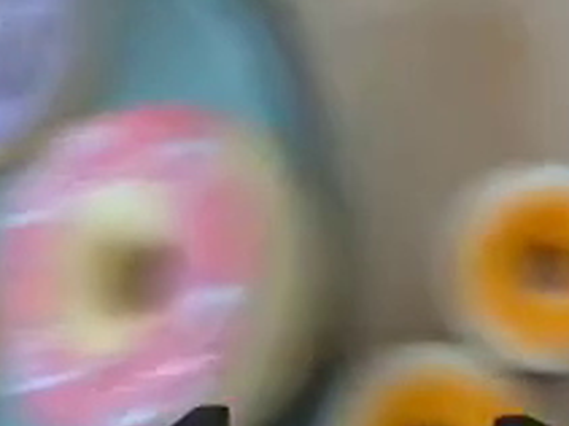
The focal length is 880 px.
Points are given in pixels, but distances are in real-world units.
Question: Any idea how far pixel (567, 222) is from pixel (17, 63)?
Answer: about 14.2 cm

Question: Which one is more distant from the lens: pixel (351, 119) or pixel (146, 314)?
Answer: pixel (351, 119)

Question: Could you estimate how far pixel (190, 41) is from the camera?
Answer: about 24.8 cm

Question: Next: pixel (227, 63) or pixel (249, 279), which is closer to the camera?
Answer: pixel (249, 279)

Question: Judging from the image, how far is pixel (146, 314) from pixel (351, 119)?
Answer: about 8.5 cm

